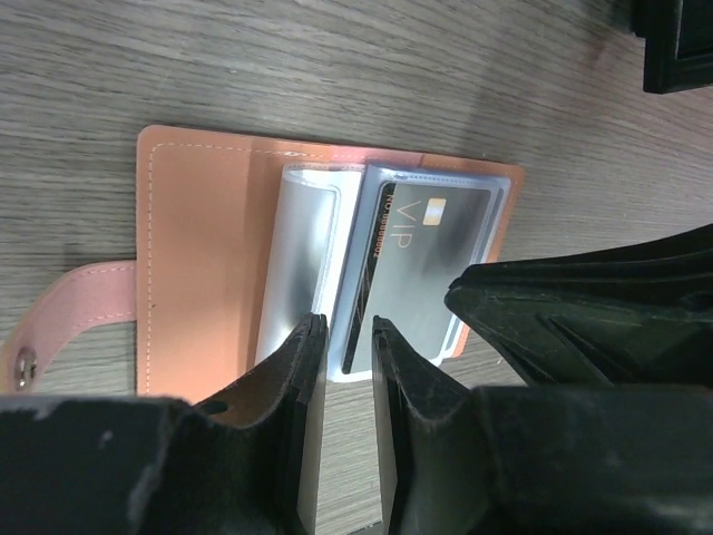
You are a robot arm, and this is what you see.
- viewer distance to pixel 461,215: 18.5 cm
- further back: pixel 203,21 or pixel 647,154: Pixel 647,154
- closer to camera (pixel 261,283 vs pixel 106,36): Pixel 106,36
